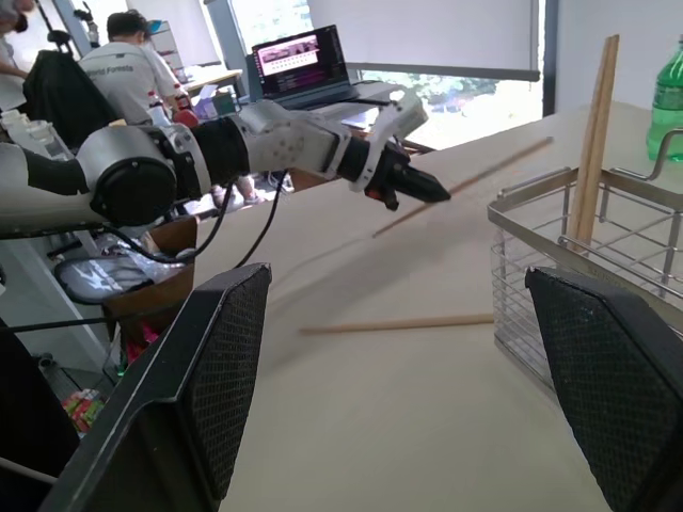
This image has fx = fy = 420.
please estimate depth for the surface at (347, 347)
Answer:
~39.6 centimeters
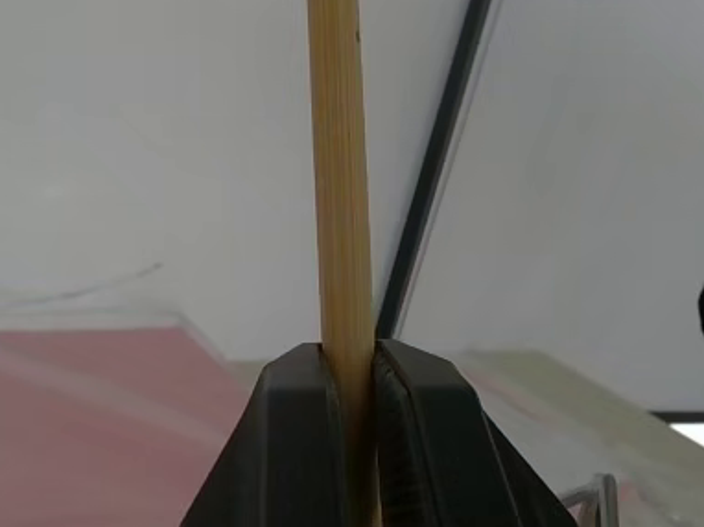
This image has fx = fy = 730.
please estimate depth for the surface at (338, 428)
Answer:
~7.2 centimeters
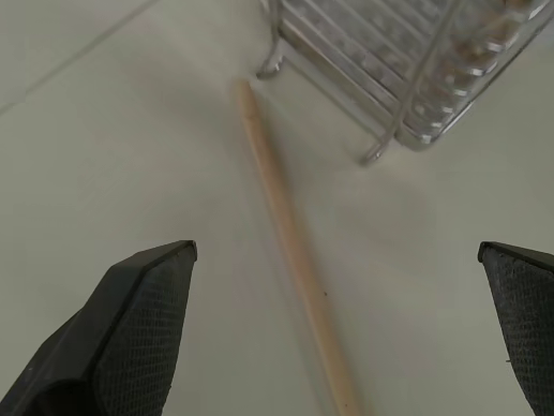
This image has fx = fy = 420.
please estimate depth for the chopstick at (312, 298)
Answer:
~16.2 centimeters
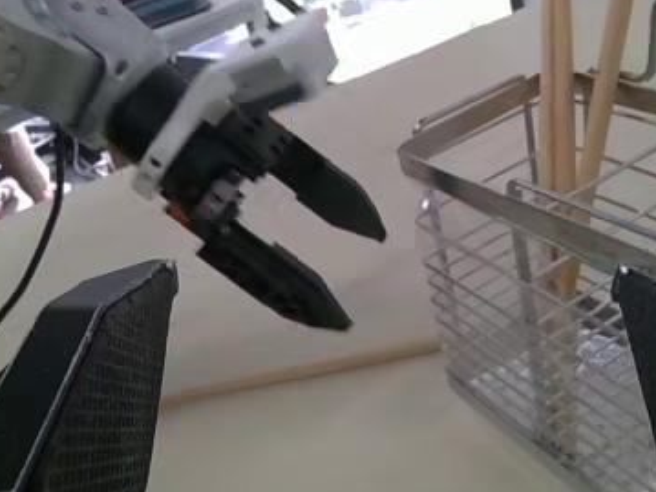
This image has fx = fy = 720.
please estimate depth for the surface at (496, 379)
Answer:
~35.0 centimeters
